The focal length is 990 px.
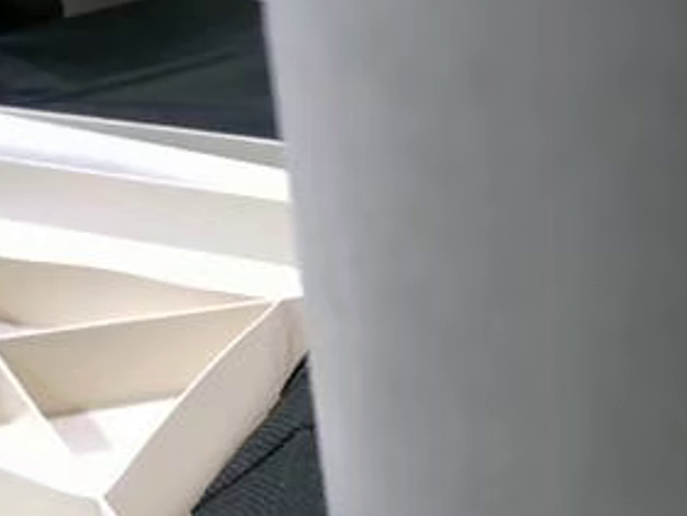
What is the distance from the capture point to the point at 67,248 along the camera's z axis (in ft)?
1.44

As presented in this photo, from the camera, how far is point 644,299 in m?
0.05

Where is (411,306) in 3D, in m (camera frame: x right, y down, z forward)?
(0.004, 0.003, 0.053)

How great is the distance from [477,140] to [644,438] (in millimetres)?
17

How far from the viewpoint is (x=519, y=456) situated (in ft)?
0.17

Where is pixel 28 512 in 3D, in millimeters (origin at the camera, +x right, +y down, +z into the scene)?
(-80, 66, 281)

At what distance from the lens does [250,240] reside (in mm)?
419

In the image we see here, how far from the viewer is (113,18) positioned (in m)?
0.83

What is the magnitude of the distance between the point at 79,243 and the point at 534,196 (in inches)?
16.22

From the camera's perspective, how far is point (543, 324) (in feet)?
0.16

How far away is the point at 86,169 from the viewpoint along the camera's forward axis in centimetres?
44.6

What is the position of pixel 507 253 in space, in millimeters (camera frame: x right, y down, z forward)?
(8, 0, 48)

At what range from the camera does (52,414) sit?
13.64 inches

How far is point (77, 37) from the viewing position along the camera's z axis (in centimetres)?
78.6
